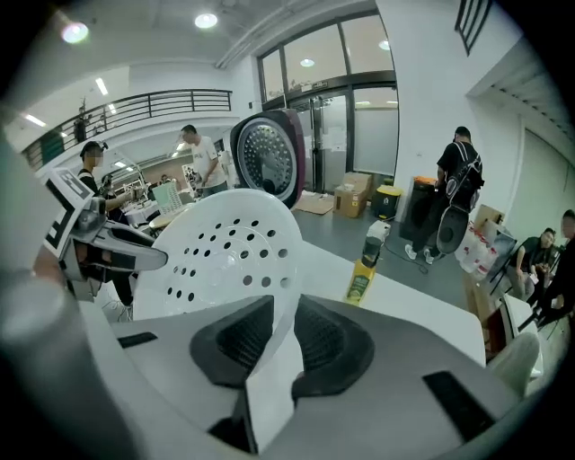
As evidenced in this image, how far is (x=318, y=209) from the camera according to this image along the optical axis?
2.636m

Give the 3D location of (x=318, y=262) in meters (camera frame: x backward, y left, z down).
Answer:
(-0.482, -0.120, 0.133)

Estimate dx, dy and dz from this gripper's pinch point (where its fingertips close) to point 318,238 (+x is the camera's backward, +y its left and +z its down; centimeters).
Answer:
(-178.0, -47.1, 11.6)

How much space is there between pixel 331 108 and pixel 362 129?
0.832 m

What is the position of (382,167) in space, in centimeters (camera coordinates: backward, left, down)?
(-223.7, -191.8, -117.6)

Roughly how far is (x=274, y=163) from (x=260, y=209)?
22.7 cm

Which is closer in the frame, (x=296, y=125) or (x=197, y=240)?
(x=197, y=240)

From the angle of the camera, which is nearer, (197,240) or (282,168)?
(197,240)

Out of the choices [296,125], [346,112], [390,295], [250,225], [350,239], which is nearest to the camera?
[250,225]

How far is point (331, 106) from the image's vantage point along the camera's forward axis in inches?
87.82

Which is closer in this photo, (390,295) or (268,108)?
(390,295)

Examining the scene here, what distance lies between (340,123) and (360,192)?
1627mm

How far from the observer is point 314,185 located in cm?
341.2

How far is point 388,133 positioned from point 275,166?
290.4cm

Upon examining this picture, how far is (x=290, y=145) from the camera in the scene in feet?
0.852

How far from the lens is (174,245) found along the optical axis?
0.514 feet

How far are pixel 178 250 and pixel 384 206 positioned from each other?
2.642m

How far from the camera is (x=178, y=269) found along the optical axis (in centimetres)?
15.1

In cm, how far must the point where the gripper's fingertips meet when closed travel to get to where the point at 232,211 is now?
11.3

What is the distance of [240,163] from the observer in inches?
15.94

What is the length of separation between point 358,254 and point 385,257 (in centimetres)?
34.2

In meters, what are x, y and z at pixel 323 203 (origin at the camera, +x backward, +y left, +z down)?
(-2.868, -0.830, -0.505)

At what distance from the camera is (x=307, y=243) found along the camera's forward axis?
58.0 cm

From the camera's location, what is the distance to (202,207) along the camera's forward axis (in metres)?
0.167

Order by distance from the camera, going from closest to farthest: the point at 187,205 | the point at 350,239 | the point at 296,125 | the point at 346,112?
the point at 296,125
the point at 187,205
the point at 350,239
the point at 346,112

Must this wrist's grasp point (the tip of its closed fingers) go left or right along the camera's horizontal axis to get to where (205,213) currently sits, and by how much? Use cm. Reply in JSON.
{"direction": "left", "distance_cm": 10.3}

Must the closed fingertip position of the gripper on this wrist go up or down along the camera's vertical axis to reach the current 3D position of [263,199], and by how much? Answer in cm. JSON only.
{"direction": "up", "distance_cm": 8.5}
